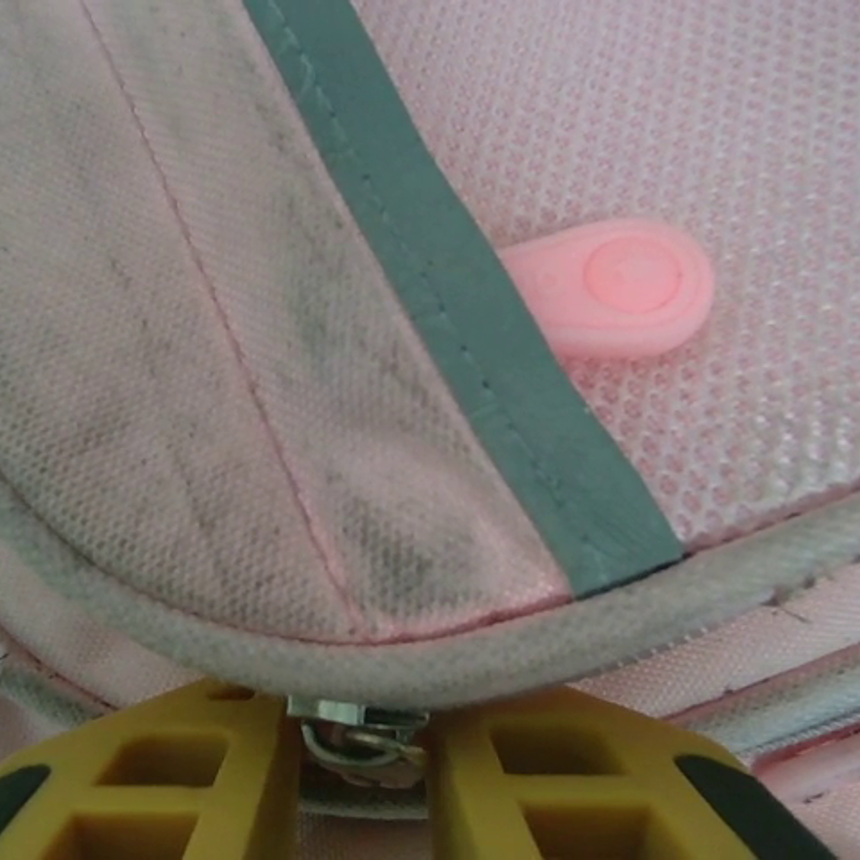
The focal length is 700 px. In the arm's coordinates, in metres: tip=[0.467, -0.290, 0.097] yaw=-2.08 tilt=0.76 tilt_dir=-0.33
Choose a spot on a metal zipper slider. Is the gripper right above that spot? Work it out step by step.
Metal zipper slider: at (357, 739)
Where the gripper would land: (355, 680)
Error right in the picture: about 0.005 m
Error up in the picture: about -0.004 m
Picture right, in the arm's axes = (cos(yaw), sin(yaw)) = (cos(-2.08), sin(-2.08)) = (-0.487, -0.873)
Picture up, in the arm's axes = (-sin(yaw), cos(yaw)) = (0.873, -0.487)
Move = error right * picture right + error up * picture up = 0.005 * (-0.487, -0.873) + (-0.004) * (0.873, -0.487) = (-0.006, -0.002) m
Goal = tip + move = (0.467, -0.290) + (-0.006, -0.002) = (0.461, -0.292) m
Length of the move = sqrt((-0.006)^2 + (-0.002)^2) = 0.006 m
Lined up (within 0.02 m)? 0.006 < 0.02, so yes
